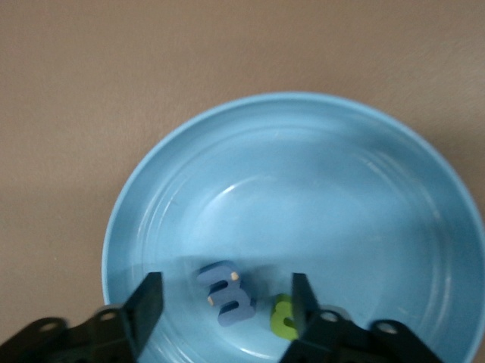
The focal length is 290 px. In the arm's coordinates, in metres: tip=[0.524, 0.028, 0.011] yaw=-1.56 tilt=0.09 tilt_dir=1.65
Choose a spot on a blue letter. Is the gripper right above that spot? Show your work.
Blue letter: pixel (225, 292)
Spot straight below the gripper: (228, 290)
Error right in the image ≈ -0.002 m
Error up in the image ≈ -0.001 m
Image right, in the arm's axes = (cos(yaw), sin(yaw)) = (cos(-1.56), sin(-1.56)) = (0.011, -1.000)
Image up, in the arm's axes = (-sin(yaw), cos(yaw)) = (1.000, 0.011)
Move = error right · image right + error up · image up = -0.002 · (0.011, -1.000) + (-0.001) · (1.000, 0.011) = (-0.001, 0.002) m
New position = tip + move = (0.524, 0.028) + (-0.001, 0.002) = (0.523, 0.030) m
Distance to move = √((-0.001)² + 0.002²) = 0.002 m
Lined up (within 0.02 m)? 0.002 < 0.02, so yes
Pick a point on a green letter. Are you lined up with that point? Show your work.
Green letter: pixel (282, 318)
Spot straight below the gripper: (228, 290)
Error right in the image ≈ 0.031 m
Error up in the image ≈ -0.015 m
Image right, in the arm's axes = (cos(yaw), sin(yaw)) = (cos(-1.56), sin(-1.56)) = (0.011, -1.000)
Image up, in the arm's axes = (-sin(yaw), cos(yaw)) = (1.000, 0.011)
Move = error right · image right + error up · image up = 0.031 · (0.011, -1.000) + (-0.015) · (1.000, 0.011) = (-0.015, -0.031) m
New position = tip + move = (0.524, 0.028) + (-0.015, -0.031) = (0.509, -0.003) m
Distance to move = √((-0.015)² + (-0.031)²) = 0.034 m
Lined up (within 0.02 m)? 0.034 ≥ 0.02, so no
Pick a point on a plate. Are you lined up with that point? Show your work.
Plate: pixel (303, 190)
Spot straight below the gripper: (228, 290)
Error right in the image ≈ 0.044 m
Error up in the image ≈ 0.059 m
Image right, in the arm's axes = (cos(yaw), sin(yaw)) = (cos(-1.56), sin(-1.56)) = (0.011, -1.000)
Image up, in the arm's axes = (-sin(yaw), cos(yaw)) = (1.000, 0.011)
Move = error right · image right + error up · image up = 0.044 · (0.011, -1.000) + 0.059 · (1.000, 0.011) = (0.059, -0.043) m
New position = tip + move = (0.524, 0.028) + (0.059, -0.043) = (0.583, -0.015) m
Distance to move = √(0.059² + (-0.043)²) = 0.073 m
Lined up (within 0.02 m)? 0.073 ≥ 0.02, so no
